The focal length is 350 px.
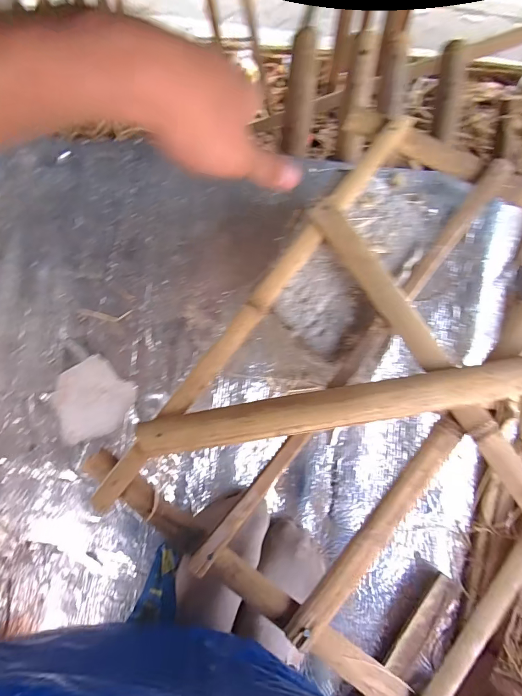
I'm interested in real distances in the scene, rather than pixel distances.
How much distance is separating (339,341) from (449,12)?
2.449m

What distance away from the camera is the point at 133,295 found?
0.463 m

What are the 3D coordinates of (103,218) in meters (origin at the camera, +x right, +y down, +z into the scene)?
(-0.211, -0.174, 0.473)

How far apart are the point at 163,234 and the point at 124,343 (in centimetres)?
15.2

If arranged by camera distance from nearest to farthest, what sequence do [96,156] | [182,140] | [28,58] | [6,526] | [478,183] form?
[28,58] → [182,140] → [478,183] → [6,526] → [96,156]

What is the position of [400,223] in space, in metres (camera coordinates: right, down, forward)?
(0.150, -0.134, 0.378)

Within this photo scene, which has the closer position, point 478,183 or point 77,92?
point 77,92

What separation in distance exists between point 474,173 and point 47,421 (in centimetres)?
58.3

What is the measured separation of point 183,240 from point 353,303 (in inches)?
9.47

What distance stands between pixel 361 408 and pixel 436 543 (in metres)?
0.238

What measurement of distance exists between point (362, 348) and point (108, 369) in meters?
0.315

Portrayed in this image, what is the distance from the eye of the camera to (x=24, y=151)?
48.9 cm

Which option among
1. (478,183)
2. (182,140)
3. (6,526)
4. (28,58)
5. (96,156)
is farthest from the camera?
(96,156)

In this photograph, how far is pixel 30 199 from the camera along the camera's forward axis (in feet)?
1.566

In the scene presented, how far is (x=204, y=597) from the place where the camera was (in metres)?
0.381

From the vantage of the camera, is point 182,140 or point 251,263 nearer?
point 182,140

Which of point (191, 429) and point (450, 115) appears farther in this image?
point (450, 115)

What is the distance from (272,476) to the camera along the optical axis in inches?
13.70

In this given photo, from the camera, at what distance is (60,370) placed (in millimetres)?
455

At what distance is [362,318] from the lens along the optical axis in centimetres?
36.7

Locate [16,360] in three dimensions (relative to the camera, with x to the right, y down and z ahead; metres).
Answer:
(-0.320, 0.016, 0.462)

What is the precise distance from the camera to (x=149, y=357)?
45.2 cm

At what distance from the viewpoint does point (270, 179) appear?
24.8cm
